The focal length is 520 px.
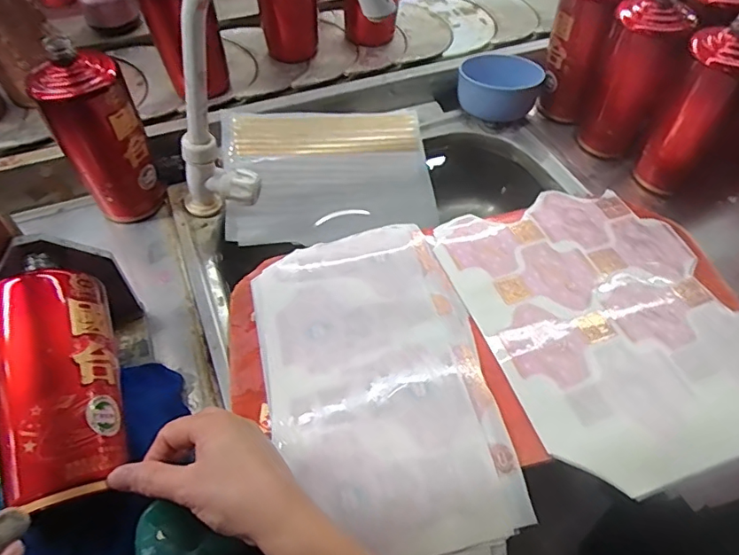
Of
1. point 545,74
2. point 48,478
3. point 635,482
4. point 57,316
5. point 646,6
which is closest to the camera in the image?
point 48,478

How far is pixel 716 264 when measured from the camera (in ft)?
1.881

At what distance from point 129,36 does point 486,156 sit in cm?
52.9

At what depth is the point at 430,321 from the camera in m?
0.512

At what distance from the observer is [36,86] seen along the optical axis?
17.89 inches

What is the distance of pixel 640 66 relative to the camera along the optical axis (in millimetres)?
581

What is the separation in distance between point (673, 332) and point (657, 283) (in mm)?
56

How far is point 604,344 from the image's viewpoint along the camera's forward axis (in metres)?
0.496

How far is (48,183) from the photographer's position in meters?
0.595

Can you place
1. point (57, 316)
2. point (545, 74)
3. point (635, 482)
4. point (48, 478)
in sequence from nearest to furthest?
1. point (48, 478)
2. point (57, 316)
3. point (635, 482)
4. point (545, 74)

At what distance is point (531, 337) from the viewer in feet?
1.646

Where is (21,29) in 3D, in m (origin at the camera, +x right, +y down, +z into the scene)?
(-0.401, -0.286, 0.604)

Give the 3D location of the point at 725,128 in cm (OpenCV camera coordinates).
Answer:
(38.3, -16.1, 56.3)

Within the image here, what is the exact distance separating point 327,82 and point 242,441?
524 mm

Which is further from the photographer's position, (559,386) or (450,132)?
(450,132)

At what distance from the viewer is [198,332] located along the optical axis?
20.14 inches

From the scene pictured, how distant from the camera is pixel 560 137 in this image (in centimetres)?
71.0

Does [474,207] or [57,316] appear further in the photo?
[474,207]

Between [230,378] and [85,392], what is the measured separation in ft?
0.448

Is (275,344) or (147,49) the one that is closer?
(275,344)

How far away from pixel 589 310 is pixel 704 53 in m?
0.281

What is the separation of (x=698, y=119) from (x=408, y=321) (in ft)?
1.253

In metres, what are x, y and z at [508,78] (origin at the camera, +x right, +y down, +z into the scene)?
(0.183, -0.262, 0.690)
